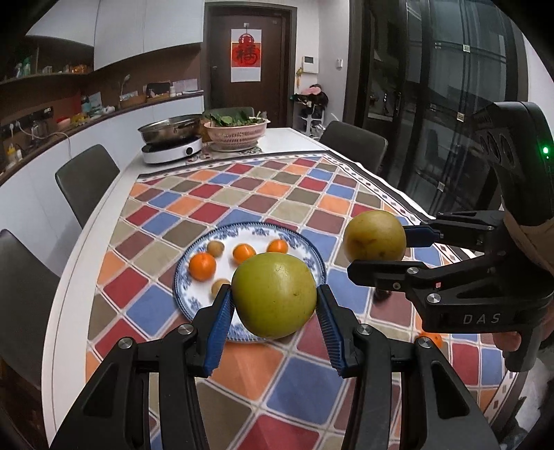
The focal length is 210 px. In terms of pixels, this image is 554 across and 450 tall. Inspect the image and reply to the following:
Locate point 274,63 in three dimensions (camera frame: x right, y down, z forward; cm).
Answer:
(-0.4, -190.3, 179.9)

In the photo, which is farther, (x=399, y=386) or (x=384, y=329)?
(x=384, y=329)

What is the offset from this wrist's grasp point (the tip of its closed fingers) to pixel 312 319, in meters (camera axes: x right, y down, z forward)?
(0.048, 0.071, 0.120)

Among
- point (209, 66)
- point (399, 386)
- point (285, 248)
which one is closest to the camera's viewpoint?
point (399, 386)

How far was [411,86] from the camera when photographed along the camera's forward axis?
1014 millimetres

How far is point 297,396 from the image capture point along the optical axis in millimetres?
175

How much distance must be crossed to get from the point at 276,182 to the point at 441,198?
1.24 metres

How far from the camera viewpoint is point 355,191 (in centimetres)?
52.4

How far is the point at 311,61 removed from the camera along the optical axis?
1720mm

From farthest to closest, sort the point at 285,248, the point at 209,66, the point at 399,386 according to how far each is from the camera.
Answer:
the point at 209,66 > the point at 285,248 > the point at 399,386

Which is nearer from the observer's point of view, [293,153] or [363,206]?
[363,206]

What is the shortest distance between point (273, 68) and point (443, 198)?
2110mm

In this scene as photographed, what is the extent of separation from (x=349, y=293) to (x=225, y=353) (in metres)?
0.18

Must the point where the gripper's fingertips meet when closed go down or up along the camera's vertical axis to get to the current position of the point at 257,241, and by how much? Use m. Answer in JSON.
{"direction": "up", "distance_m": 0.025}

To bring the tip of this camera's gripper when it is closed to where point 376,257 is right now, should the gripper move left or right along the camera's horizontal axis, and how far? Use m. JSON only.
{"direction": "right", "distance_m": 0.069}

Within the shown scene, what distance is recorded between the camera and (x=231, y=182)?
539 mm

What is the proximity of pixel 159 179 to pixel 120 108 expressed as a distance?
1.63m

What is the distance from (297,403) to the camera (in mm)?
169

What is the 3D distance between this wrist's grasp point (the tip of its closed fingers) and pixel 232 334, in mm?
127

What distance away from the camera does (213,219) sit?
0.41 meters

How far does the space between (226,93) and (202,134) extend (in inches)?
62.44

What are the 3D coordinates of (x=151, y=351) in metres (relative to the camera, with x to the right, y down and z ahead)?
(-0.048, 0.045, 0.063)

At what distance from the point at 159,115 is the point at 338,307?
6.504ft

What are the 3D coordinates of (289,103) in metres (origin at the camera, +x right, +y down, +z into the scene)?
(0.163, -1.445, 2.007)

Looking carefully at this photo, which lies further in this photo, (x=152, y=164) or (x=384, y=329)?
(x=152, y=164)

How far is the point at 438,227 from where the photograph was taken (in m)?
0.13

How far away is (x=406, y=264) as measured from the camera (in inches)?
4.26
